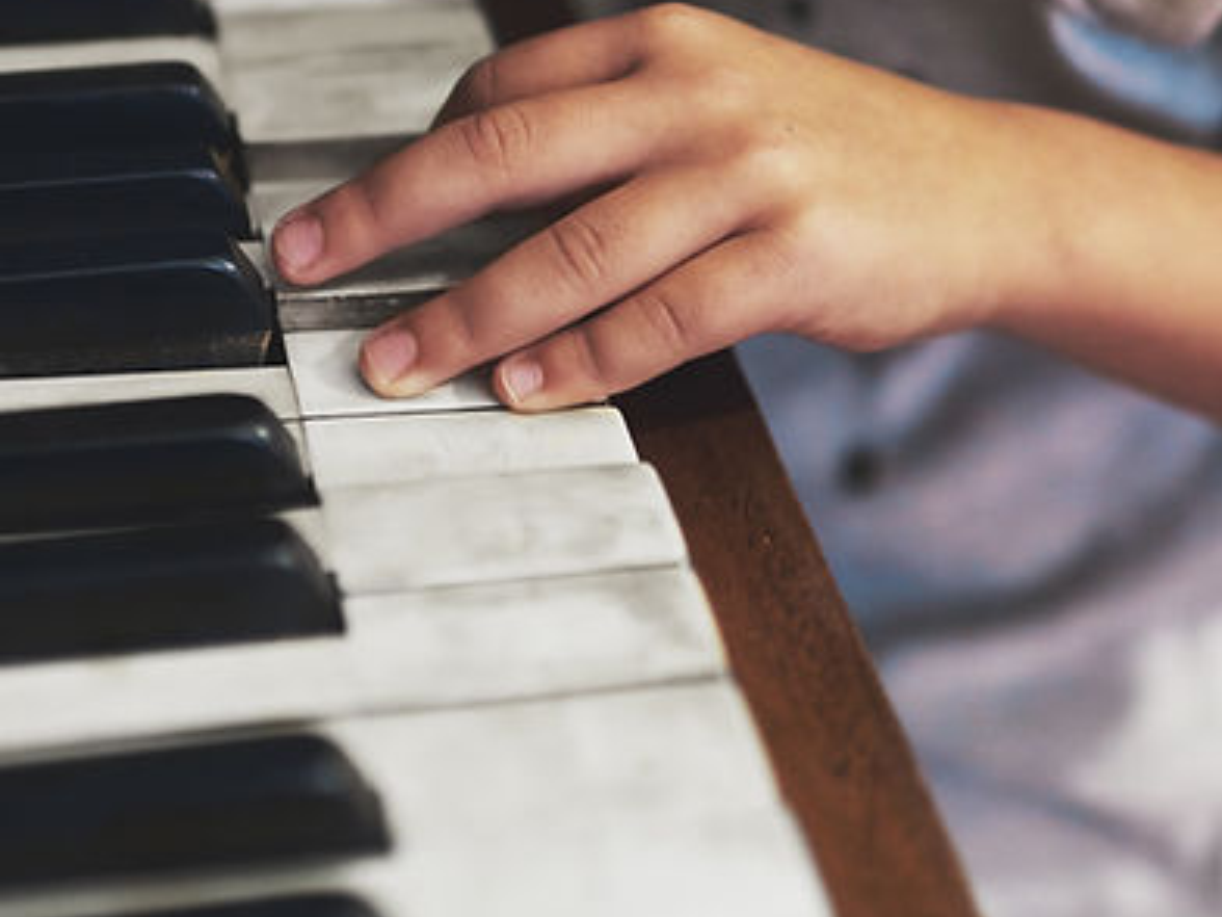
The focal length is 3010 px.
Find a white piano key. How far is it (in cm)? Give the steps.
Position in the image: (562, 756)
Endpoints: (363, 768), (762, 747)
Apparent span = √((762 − 363)² + (768 − 747)²) = 400 px
True span ≈ 5.0 cm
Depth = focal length × true span ÷ apparent span = 3010 × 5.0 ÷ 400 = 37.6 cm
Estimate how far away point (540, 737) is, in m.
0.379
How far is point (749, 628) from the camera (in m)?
0.399
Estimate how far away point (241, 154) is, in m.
0.450
